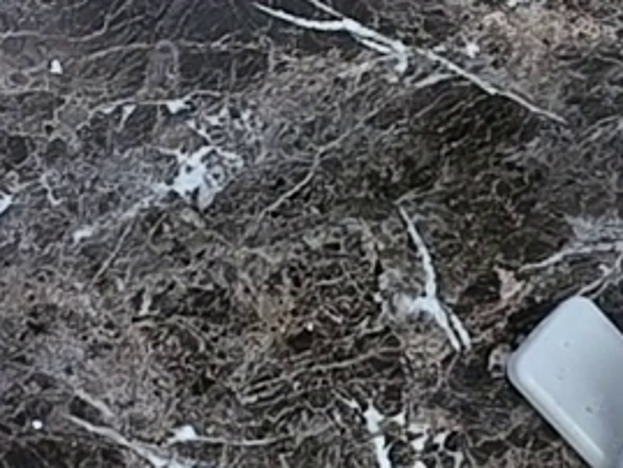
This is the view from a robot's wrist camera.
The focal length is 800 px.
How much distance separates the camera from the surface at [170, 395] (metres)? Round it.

0.32 metres.

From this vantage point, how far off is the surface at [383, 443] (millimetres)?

331 millimetres.

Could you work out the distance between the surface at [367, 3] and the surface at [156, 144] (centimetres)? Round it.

13 centimetres.

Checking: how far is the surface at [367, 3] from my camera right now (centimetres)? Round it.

40 centimetres.

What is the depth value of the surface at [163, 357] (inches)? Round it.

13 inches.

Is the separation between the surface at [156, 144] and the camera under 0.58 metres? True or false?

True.

